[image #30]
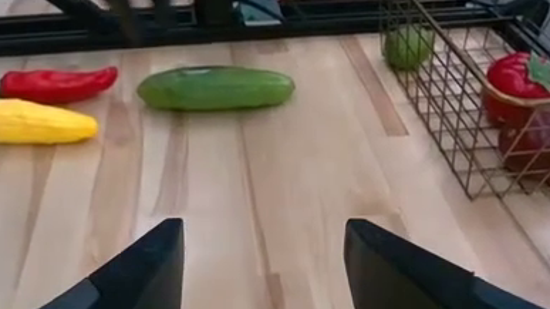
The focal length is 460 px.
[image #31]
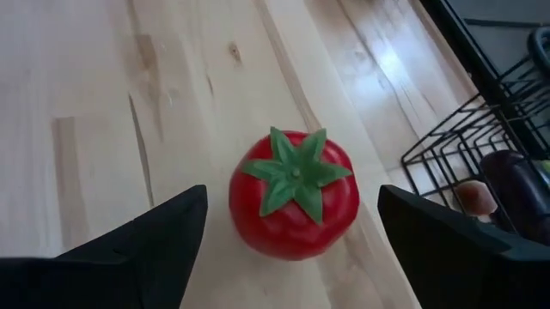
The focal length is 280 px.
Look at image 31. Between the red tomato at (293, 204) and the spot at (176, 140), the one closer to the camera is the red tomato at (293, 204).
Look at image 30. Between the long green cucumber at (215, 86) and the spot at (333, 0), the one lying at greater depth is the spot at (333, 0).
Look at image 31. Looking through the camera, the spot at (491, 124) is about 11.8 inches away.
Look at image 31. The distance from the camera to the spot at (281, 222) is 4.9 inches.
